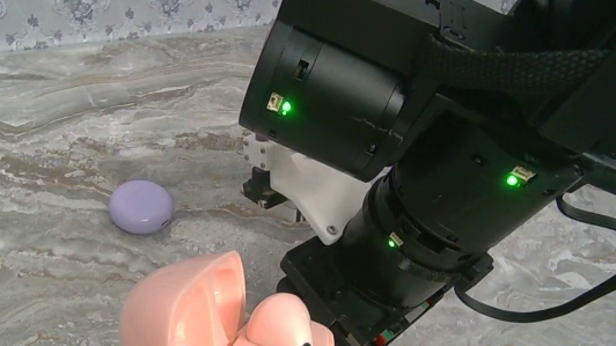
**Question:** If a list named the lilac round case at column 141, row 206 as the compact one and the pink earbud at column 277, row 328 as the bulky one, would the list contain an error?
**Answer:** yes

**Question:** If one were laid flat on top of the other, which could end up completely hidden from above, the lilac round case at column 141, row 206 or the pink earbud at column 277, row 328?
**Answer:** the pink earbud

